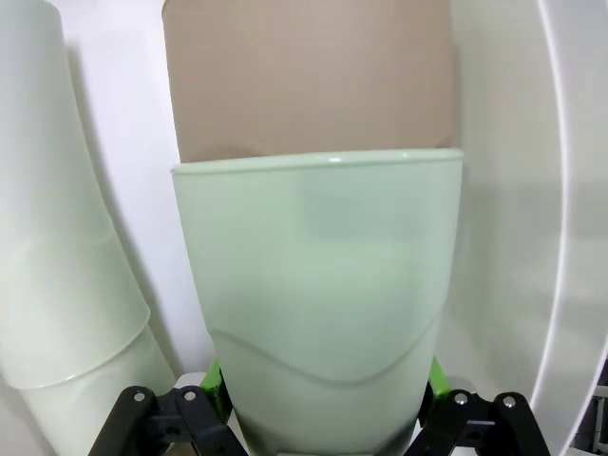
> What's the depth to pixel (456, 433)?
About 0.074 m
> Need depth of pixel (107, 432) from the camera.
About 0.070 m
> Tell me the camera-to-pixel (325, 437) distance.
About 0.082 m
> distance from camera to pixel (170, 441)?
About 0.087 m
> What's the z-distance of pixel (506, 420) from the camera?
About 0.073 m
